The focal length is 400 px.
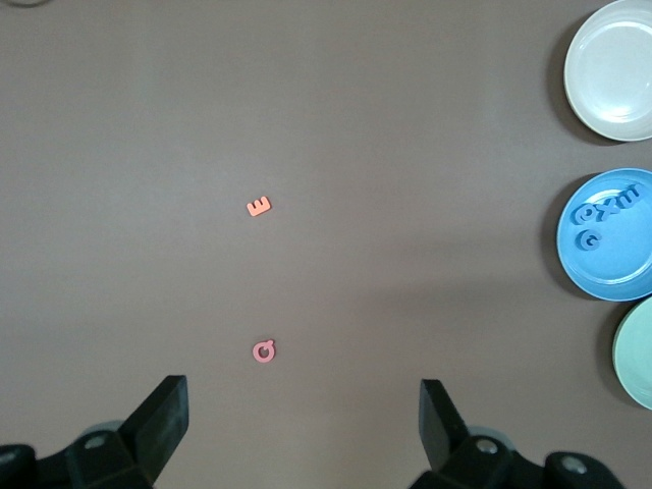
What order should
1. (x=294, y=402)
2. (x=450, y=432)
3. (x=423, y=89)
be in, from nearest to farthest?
(x=450, y=432), (x=423, y=89), (x=294, y=402)

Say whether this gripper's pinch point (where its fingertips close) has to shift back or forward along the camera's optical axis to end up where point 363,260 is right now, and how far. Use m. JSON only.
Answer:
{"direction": "forward", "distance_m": 0.444}

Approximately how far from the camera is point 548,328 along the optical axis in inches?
24.38

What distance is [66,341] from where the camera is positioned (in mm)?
618

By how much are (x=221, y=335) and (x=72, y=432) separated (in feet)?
0.960

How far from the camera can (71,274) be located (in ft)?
1.997

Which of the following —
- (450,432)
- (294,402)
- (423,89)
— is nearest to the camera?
(450,432)

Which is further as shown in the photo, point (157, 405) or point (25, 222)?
point (25, 222)

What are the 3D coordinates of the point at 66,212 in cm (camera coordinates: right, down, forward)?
(-40.2, -5.6, 60.0)

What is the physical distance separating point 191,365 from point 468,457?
1.952ft

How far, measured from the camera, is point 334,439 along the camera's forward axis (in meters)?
0.634

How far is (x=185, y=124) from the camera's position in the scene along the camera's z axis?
23.20 inches

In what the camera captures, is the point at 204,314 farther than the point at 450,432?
Yes

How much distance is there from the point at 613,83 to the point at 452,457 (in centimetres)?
68.7

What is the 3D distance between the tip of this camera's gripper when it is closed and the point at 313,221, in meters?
0.451

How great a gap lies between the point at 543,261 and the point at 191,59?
2.022 ft

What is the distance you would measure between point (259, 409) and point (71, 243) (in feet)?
1.277

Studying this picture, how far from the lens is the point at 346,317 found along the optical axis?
0.616 meters

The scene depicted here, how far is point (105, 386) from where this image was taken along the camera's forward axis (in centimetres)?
62.5

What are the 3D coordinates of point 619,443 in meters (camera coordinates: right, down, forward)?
(0.472, 0.316, 0.637)

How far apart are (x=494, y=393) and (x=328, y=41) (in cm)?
60.2

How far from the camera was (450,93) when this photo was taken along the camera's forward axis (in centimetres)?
58.7

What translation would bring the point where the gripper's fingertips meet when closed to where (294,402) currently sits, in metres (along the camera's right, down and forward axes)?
(-0.044, 0.183, 0.464)

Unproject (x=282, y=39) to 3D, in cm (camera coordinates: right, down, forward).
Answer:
(-6.9, -31.0, 57.9)

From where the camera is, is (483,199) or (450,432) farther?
(483,199)

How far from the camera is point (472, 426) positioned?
2.075ft

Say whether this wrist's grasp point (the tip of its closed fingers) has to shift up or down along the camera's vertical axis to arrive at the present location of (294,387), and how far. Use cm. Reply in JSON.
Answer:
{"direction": "down", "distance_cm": 15.8}
